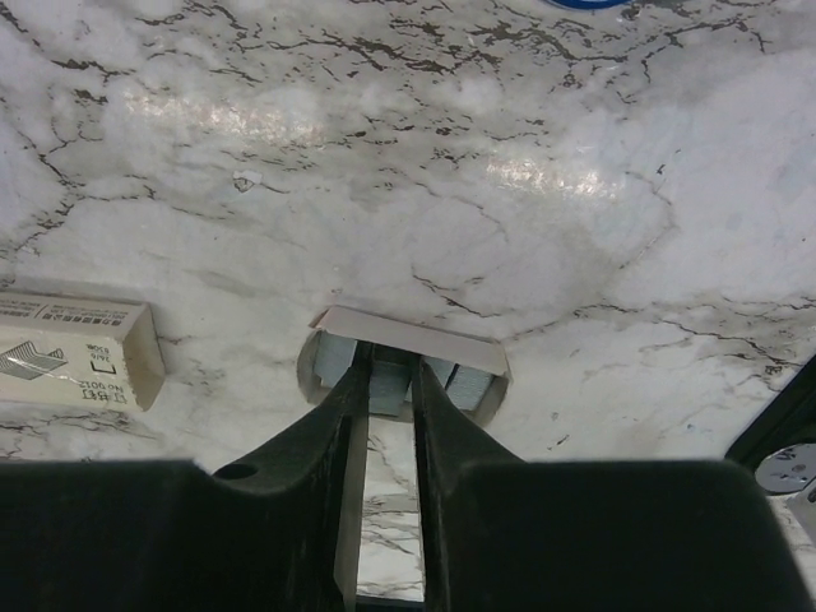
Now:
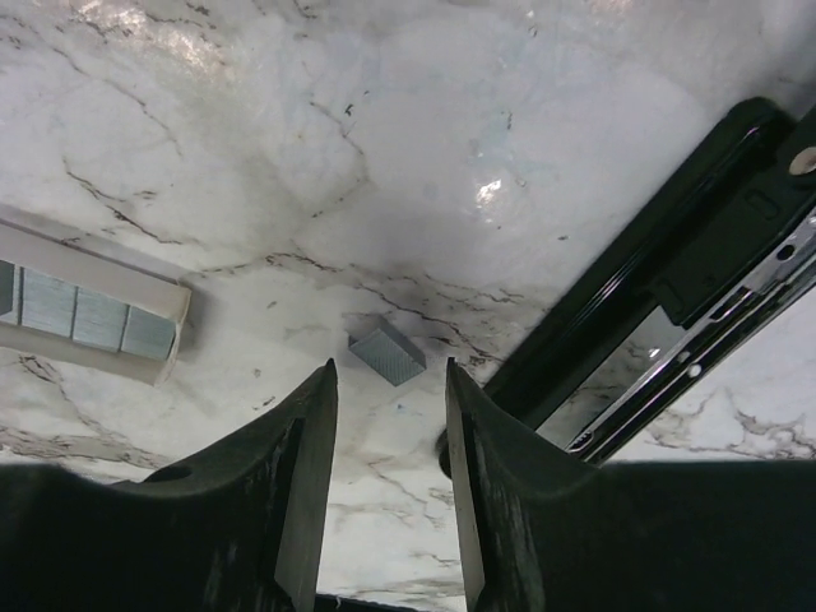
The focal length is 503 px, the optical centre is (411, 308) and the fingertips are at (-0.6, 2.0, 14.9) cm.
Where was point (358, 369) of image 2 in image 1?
[651, 396]
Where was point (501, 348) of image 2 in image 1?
[800, 353]
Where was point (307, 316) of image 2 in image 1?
[606, 357]
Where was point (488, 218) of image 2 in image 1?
[793, 233]
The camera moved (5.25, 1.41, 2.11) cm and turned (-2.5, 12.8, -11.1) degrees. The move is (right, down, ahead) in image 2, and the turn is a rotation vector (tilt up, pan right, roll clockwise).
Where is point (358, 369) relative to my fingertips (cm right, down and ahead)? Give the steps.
Same point in image 1: (651, 396)
Lens distortion: small
Without the rotation = (651, 396) rotated by (2.5, -12.8, 11.1) degrees = (507, 399)
Disparity in x = 507 - 358 = 149 px
Pixels from centre = 507 - 411 = 96 px
Depth = (focal length * move right - pixels from centre * move ahead) / disparity = (503 * 5.25 - 96 * 2.11) / 149 = (2640.75 - 202.56) / 149 = 2438.19 / 149 = 16.4 cm
Right of the camera = (x - centre x) * depth / focal length = (358 - 411) * 16.4 / 503 = -1.7 cm
Down from the camera = (y - centre y) * depth / focal length = (369 - 308) * 16.4 / 503 = 2.0 cm
Offset = (right, down, depth) - fingertips = (-1.7, 2.0, 16.4) - (-0.6, 2.0, 14.9) = (-1.1, 0.0, 1.5) cm
Between the fingers? maybe
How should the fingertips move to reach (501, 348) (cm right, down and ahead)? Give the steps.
Same point in image 1: (800, 353)
Lens distortion: small
Without the rotation = (800, 353) rotated by (2.5, -12.8, 11.1) degrees = (633, 381)
Disparity in x = 633 - 501 = 132 px
Pixels from centre = 633 - 411 = 222 px
Depth = (focal length * move right - pixels from centre * move ahead) / disparity = (503 * 5.25 - 222 * 2.11) / 132 = (2640.75 - 468.42) / 132 = 2172.33 / 132 = 16.5 cm
Right of the camera = (x - centre x) * depth / focal length = (501 - 411) * 16.5 / 503 = 3.0 cm
Down from the camera = (y - centre y) * depth / focal length = (348 - 308) * 16.5 / 503 = 1.3 cm
Offset = (right, down, depth) - fingertips = (3.0, 1.3, 16.5) - (-0.6, 2.0, 14.9) = (3.6, -0.7, 1.6) cm
Between the fingers? maybe
